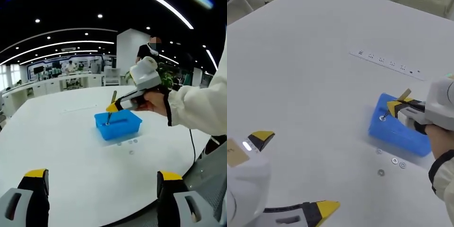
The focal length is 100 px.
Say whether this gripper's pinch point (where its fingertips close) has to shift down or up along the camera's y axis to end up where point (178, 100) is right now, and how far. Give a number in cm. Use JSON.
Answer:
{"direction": "up", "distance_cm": 10.2}

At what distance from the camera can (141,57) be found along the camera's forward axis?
4.788 feet

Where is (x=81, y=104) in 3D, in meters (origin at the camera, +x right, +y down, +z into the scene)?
(-0.212, -0.061, 0.645)

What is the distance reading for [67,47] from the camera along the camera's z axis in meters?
4.190

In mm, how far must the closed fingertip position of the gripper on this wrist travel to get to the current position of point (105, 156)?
189

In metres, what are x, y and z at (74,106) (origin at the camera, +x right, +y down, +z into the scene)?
(-0.251, -0.051, 0.622)

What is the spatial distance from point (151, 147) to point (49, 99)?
0.888m

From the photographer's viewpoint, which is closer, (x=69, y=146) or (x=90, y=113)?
(x=69, y=146)

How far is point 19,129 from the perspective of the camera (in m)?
0.352

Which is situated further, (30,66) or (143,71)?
(30,66)

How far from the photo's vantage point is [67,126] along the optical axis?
0.416 meters

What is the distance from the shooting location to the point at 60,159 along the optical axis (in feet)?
0.829

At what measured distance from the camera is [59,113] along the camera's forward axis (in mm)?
524

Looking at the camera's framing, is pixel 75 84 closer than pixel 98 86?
No

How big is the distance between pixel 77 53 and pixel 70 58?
52.7 centimetres

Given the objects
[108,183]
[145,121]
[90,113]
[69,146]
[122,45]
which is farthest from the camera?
[122,45]

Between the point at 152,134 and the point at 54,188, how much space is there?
1.316 feet

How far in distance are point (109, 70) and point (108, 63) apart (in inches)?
112.62

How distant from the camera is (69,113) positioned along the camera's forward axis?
0.531 metres

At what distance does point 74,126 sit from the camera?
16.41 inches

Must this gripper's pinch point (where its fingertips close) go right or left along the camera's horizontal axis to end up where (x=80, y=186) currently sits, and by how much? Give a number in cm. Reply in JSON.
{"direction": "left", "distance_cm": 7.0}

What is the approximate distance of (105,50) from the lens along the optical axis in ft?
16.090

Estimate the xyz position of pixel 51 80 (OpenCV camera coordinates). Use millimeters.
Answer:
(-1615, -941, 2203)

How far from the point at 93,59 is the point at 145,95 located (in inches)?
224.25

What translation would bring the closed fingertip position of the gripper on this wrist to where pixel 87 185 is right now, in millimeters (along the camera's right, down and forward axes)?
(-53, 107, 83)

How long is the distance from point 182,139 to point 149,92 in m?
0.315

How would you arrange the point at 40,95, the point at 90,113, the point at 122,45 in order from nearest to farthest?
the point at 90,113
the point at 40,95
the point at 122,45
